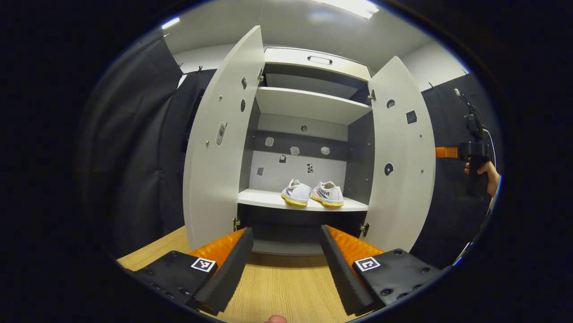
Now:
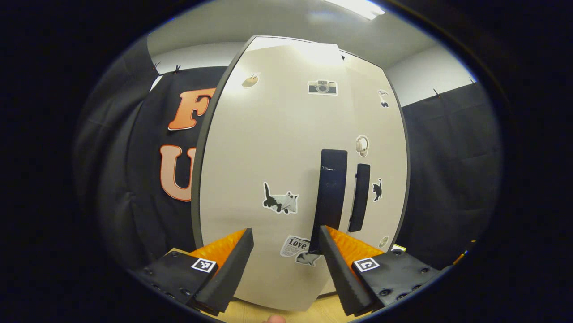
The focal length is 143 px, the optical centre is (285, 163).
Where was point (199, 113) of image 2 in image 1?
hidden
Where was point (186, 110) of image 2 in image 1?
hidden
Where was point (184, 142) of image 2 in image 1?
hidden
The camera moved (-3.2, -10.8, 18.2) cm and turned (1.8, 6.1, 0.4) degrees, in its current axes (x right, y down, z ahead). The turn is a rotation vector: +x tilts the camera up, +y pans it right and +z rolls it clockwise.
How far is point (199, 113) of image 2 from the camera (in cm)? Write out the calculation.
Same point in image 1: hidden, so can't triangulate
Depth by eye: about 64.5 cm
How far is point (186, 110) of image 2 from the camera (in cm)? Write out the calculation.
Same point in image 1: hidden, so can't triangulate
Depth by eye: about 62.0 cm
